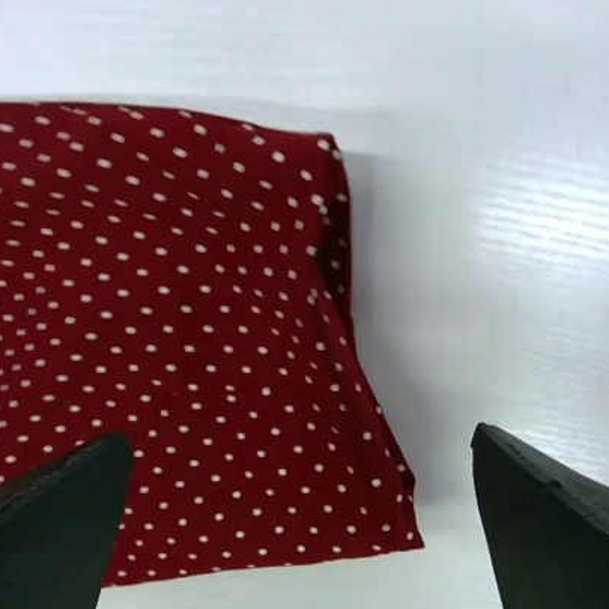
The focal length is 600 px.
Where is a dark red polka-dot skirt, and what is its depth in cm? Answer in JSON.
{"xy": [65, 274], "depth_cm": 26.3}
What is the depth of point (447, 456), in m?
0.258
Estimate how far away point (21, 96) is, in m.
0.266
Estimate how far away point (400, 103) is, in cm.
23.1
